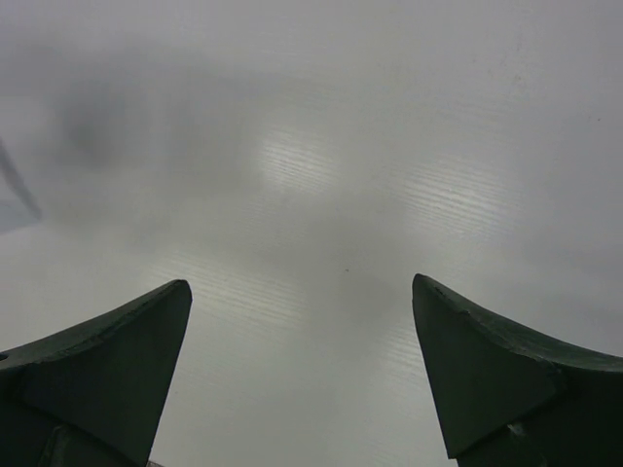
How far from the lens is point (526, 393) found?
6.9 cm

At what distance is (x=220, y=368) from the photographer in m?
0.351

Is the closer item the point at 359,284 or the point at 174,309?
the point at 174,309

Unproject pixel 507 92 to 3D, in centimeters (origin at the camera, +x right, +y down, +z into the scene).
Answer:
(14.3, -10.6, 28.0)

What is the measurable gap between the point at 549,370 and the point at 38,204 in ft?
1.491

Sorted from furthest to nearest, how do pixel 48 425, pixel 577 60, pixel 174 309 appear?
1. pixel 577 60
2. pixel 174 309
3. pixel 48 425

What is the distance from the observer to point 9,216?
0.394 metres

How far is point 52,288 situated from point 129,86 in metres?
0.218

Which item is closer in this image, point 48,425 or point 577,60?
point 48,425

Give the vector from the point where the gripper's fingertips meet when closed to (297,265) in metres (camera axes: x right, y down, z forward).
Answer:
(-0.008, 0.005, 0.177)

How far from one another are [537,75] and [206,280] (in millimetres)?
311

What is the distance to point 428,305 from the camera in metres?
0.128

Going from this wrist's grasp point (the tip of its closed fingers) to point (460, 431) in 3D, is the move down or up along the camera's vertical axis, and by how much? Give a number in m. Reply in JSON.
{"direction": "down", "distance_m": 0.033}

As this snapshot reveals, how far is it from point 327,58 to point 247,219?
5.80 inches

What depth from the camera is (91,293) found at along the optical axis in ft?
1.240

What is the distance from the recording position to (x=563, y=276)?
0.920 feet

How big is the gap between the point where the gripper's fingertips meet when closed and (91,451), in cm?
8.4

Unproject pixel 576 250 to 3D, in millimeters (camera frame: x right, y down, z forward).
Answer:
(192, 10, 277)

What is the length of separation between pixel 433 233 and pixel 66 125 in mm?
358

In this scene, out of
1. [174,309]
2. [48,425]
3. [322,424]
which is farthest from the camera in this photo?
[322,424]

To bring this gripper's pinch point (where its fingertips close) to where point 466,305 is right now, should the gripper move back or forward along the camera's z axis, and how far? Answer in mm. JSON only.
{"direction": "back", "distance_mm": 39}

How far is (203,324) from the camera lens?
351mm

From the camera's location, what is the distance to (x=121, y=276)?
14.53 inches

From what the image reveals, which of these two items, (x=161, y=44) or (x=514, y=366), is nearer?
(x=514, y=366)

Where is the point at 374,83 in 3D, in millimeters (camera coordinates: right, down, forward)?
(48, -120, 301)

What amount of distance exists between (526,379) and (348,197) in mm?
250

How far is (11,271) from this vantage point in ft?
1.308
